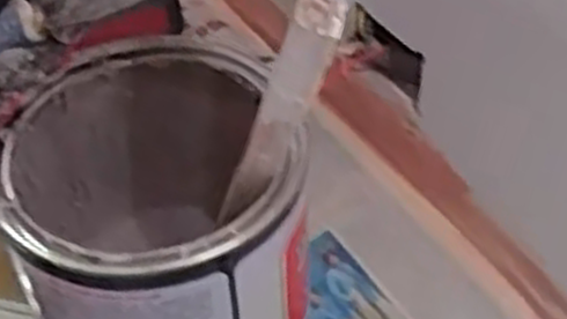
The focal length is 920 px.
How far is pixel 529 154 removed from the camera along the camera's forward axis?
58.5 cm

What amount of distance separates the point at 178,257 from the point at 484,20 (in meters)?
0.246

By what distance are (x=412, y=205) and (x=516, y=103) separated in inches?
6.79

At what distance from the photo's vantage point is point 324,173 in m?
0.747

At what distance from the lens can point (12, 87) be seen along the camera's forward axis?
455 mm

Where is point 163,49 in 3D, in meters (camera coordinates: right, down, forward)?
(-0.067, -0.063, 0.534)

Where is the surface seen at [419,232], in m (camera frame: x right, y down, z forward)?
(0.105, 0.057, 0.702)

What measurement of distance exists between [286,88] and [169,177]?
23.6cm

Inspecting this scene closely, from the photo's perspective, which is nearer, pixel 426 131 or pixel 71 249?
pixel 71 249

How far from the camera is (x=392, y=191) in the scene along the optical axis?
73.1 centimetres

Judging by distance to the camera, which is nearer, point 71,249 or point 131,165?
point 71,249

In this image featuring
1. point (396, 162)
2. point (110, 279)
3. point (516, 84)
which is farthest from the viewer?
point (396, 162)

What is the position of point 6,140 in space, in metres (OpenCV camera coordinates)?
(-0.142, -0.010, 0.493)

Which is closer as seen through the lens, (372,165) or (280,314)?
(280,314)

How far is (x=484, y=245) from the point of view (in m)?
0.677

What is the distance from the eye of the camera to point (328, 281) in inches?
26.38

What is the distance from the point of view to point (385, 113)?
73.3 cm

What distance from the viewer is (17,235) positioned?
450mm

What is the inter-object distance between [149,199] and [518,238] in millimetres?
257

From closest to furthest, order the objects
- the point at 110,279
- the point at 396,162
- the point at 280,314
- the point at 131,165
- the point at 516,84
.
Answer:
the point at 110,279 → the point at 280,314 → the point at 516,84 → the point at 131,165 → the point at 396,162

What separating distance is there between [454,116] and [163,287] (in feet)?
0.904

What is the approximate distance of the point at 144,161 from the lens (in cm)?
62.3

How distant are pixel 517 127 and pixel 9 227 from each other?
312mm
